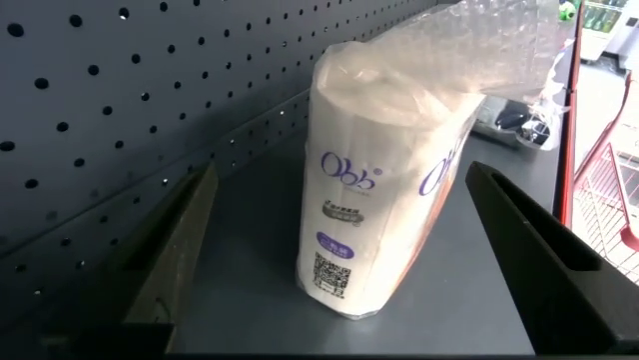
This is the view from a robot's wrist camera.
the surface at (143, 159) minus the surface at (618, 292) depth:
157 mm
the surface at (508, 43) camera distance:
130 mm
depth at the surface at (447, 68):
142 mm
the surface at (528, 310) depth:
91 mm
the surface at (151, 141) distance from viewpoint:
231 mm
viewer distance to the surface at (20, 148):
166 mm
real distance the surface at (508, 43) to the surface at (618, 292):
99 mm
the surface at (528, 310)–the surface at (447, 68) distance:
100 mm
